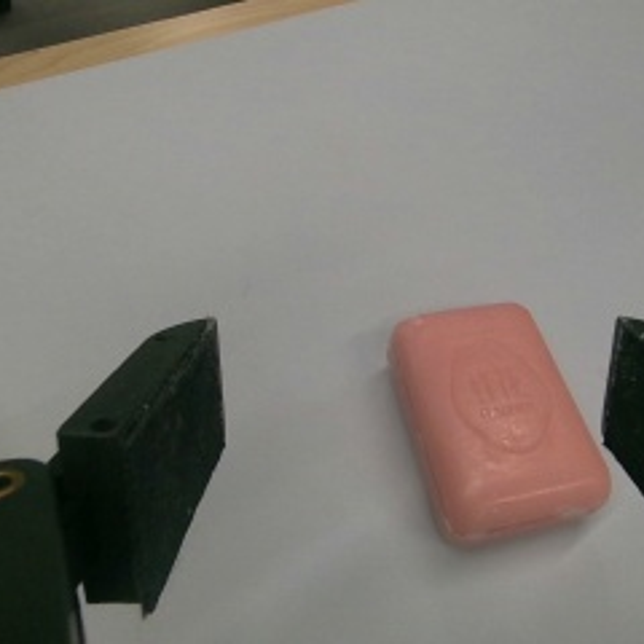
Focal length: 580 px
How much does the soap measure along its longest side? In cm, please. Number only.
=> 7.5
